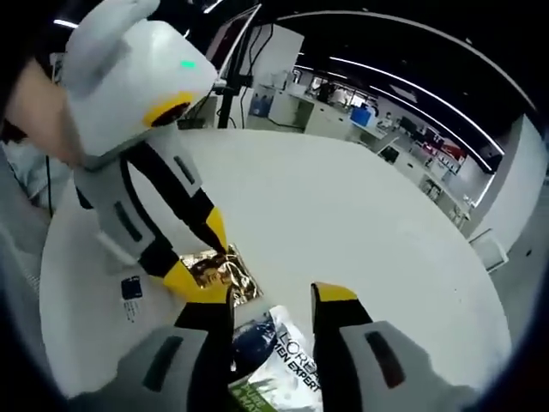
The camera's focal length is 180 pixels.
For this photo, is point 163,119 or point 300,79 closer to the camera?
Point 163,119
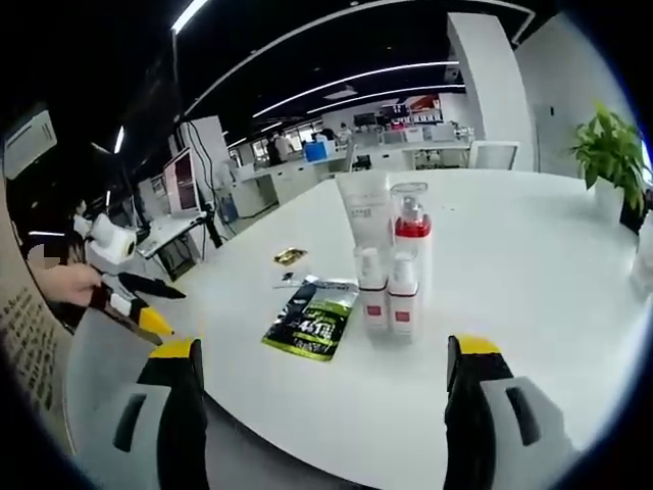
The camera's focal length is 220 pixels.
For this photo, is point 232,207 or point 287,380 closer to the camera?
Point 287,380
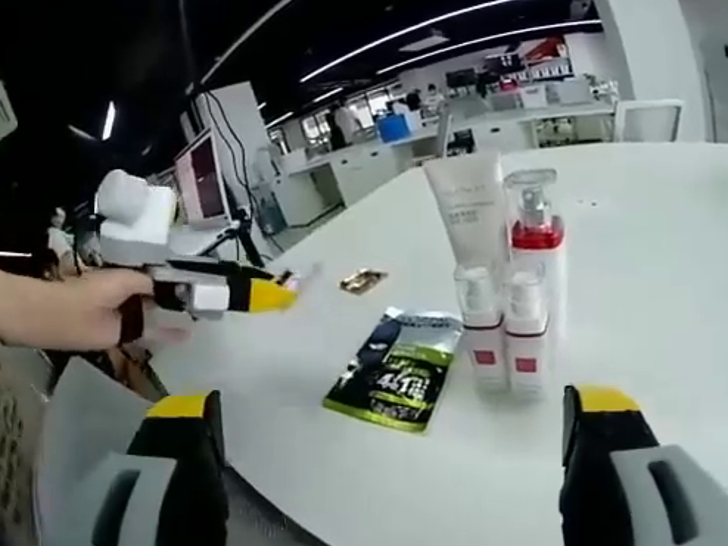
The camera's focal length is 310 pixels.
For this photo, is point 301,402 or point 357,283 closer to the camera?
Point 301,402
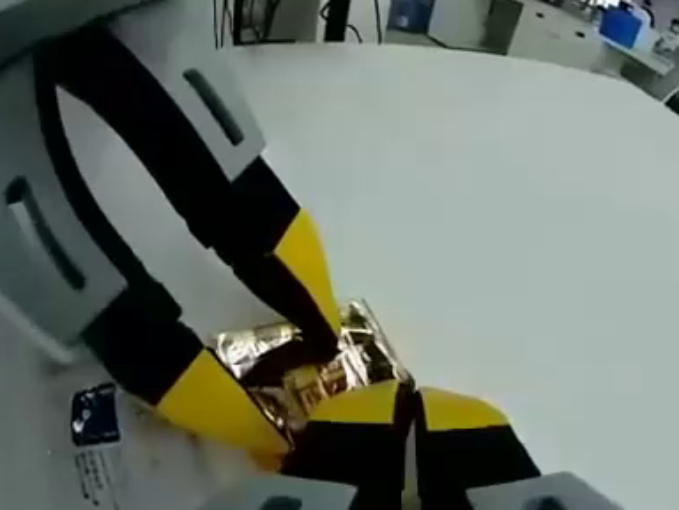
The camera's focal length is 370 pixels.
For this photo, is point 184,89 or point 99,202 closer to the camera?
Point 184,89
